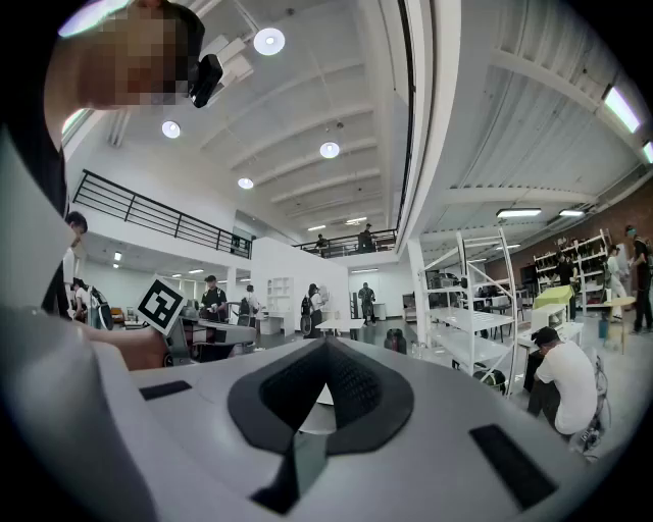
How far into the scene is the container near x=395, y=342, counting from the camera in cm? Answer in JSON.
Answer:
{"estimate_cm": 78}
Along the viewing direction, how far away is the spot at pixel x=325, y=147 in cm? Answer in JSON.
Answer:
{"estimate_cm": 348}
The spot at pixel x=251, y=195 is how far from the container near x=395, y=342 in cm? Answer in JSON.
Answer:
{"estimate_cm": 774}
